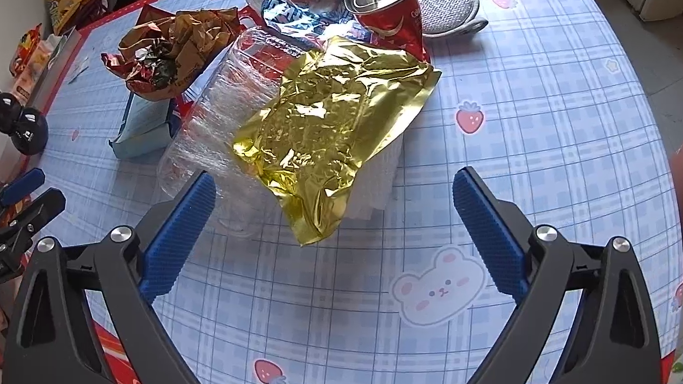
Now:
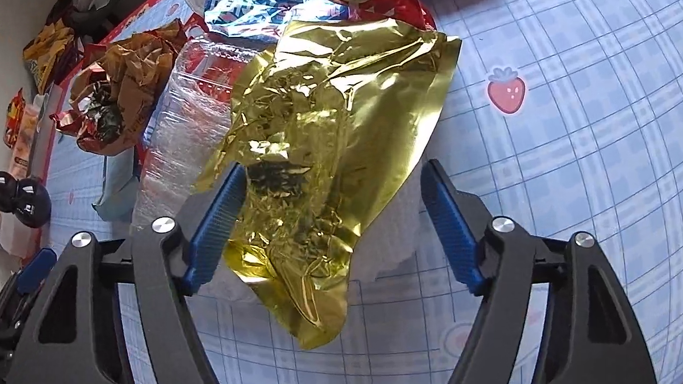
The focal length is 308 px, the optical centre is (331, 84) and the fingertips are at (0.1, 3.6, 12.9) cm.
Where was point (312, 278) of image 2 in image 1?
[326, 189]
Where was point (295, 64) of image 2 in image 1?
[337, 63]
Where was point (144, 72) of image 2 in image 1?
[206, 42]
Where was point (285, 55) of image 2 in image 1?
[331, 56]
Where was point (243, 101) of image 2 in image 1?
[297, 79]
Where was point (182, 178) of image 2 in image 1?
[224, 126]
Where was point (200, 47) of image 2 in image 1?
[258, 35]
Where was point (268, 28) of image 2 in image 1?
[310, 35]
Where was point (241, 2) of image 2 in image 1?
[293, 10]
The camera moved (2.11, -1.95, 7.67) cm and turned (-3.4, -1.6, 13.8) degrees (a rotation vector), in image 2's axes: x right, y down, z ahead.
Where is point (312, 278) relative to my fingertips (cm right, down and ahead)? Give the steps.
Match in image 1: (326, 189)
Lens distortion: too large to triangulate
Depth by eye ≈ 9.0 cm
Right of the camera ≈ -0.7 cm
Down from the camera ≈ 6.6 cm
From the fingertips = (right, down, depth) - fingertips = (-0.7, 6.6, 9.0) - (0.1, 3.6, 12.9) = (-0.8, 3.0, -3.9) cm
If I closed now, would that point be between the fingertips? no
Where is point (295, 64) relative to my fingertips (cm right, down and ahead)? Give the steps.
Match in image 1: (337, 63)
Lens distortion: small
With the camera's turn undone = (337, 63) rotated by (3.4, 1.6, -13.8) degrees = (338, 43)
Parallax in x = 338 - 295 = 43 px
Pixels from centre = 338 - 331 = 7 px
Depth = (focal length * move right - pixels from centre * move ahead) / parallax = (308 * 2.11 - 7 * 7.67) / 43 = (649.88 - 53.69) / 43 = 596.19 / 43 = 13.9 cm
Right of the camera = (x - centre x) * depth / focal length = (295 - 331) * 13.9 / 308 = -1.6 cm
Down from the camera = (y - centre y) * depth / focal length = (64 - 84) * 13.9 / 308 = -0.9 cm
From the fingertips = (right, down, depth) - fingertips = (-1.6, -0.9, 13.9) - (0.1, 3.6, 12.9) = (-1.7, -4.5, 1.0) cm
If I closed now, would that point be between the fingertips? no
